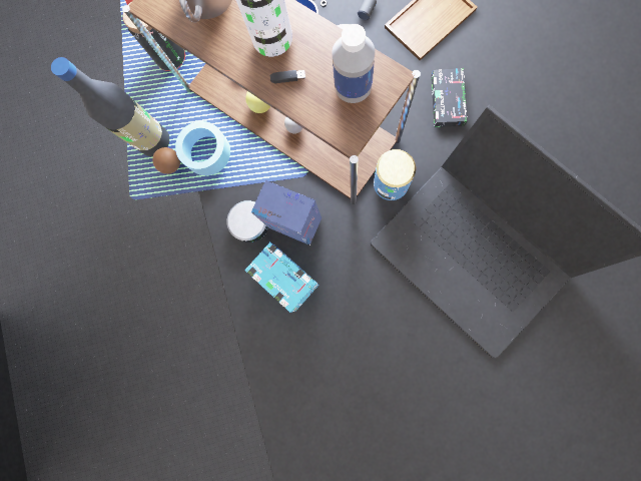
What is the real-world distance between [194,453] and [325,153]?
1.28 meters

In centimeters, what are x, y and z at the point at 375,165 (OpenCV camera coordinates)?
(11.6, -15.9, 87.0)

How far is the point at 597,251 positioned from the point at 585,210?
92 mm

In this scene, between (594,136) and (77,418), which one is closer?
(594,136)

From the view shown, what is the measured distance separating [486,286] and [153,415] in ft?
4.47

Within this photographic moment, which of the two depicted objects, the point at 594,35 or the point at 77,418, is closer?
the point at 594,35

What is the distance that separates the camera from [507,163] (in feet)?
2.35

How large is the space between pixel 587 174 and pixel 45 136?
2.00 meters

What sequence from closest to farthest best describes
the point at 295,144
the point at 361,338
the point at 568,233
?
the point at 568,233 < the point at 361,338 < the point at 295,144

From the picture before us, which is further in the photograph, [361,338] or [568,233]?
[361,338]

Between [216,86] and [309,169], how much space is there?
0.29 m

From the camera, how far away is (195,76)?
0.93 m

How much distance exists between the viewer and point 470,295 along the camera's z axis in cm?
81.8

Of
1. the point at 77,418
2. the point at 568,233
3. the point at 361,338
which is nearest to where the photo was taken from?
the point at 568,233

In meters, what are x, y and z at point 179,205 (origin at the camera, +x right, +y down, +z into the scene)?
(-0.580, -0.142, 1.687)

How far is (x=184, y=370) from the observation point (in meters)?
1.59

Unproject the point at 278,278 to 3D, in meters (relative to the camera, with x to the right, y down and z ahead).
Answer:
(-0.080, 0.072, 0.786)

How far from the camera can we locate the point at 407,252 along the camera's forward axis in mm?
840

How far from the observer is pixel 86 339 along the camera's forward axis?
1.64m

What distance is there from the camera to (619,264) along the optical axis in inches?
32.11

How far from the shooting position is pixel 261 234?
858 millimetres

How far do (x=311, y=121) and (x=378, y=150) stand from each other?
0.932 ft

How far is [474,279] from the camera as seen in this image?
82.2 cm
